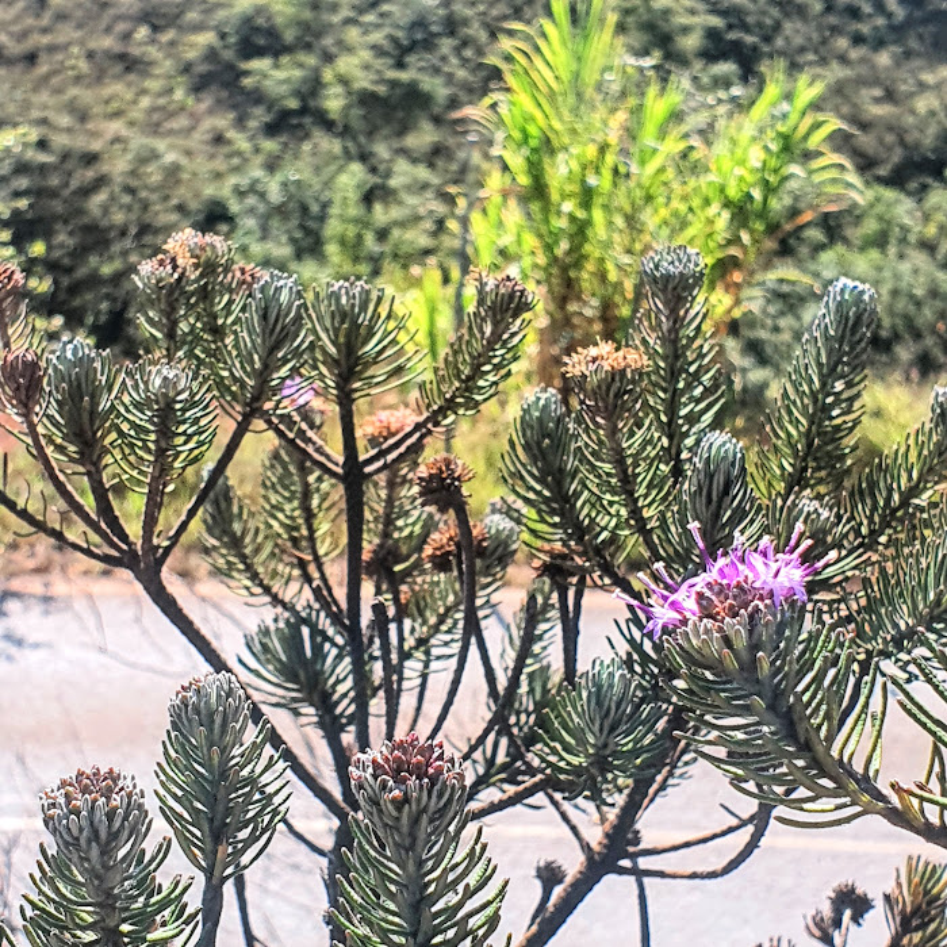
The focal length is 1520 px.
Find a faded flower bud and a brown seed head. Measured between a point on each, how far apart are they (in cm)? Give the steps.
Faded flower bud: pixel (98, 824), depth ≈ 37.7 cm
Brown seed head: pixel (405, 766), depth ≈ 37.3 cm
Difference in the image plane ≈ 7.8 cm
Depth difference = 37.7 - 37.3 = 0.4 cm
Distance = √(difference in the image plane² + depth difference²) = √(7.8² + 0.4²) = 7.8 cm
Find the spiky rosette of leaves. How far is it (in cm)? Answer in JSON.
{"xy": [678, 352], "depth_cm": 54.9}
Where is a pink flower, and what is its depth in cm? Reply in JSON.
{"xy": [728, 583], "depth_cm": 37.6}
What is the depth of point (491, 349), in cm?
54.7
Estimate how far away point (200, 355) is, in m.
0.567
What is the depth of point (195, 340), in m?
0.564
